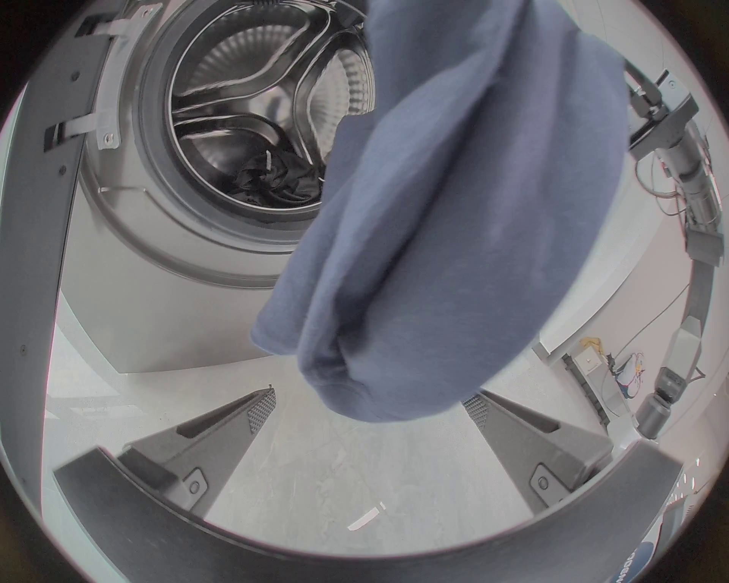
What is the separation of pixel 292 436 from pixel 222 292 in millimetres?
302

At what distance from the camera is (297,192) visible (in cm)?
29.7

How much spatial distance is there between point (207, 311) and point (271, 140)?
1.199 ft

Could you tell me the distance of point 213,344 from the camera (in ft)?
0.952

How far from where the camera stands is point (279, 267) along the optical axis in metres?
0.259

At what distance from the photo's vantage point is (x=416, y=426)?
0.450 meters

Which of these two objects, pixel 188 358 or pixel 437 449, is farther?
pixel 437 449

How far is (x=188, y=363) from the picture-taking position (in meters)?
0.286

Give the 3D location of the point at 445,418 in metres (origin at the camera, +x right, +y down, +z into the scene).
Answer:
(0.246, 0.387, 0.506)

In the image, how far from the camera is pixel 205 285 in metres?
0.207

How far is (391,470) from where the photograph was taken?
0.340 metres

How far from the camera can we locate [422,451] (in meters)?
0.400

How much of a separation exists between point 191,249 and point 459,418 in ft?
2.480

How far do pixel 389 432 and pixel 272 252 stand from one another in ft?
1.517

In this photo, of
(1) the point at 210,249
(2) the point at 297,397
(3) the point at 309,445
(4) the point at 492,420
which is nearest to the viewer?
(4) the point at 492,420

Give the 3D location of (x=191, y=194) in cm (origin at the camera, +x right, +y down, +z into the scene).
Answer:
(-16.7, -9.2, 14.1)

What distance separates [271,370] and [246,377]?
0.057 meters

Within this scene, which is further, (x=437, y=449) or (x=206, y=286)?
(x=437, y=449)

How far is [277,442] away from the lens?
0.297 meters

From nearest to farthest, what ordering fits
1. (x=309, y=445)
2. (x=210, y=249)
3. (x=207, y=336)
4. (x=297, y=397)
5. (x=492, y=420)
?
(x=492, y=420) < (x=210, y=249) < (x=207, y=336) < (x=309, y=445) < (x=297, y=397)

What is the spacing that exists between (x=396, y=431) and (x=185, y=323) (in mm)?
492

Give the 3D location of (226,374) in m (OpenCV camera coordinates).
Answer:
(-0.286, 0.174, 0.340)

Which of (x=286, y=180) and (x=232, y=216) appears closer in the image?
(x=232, y=216)
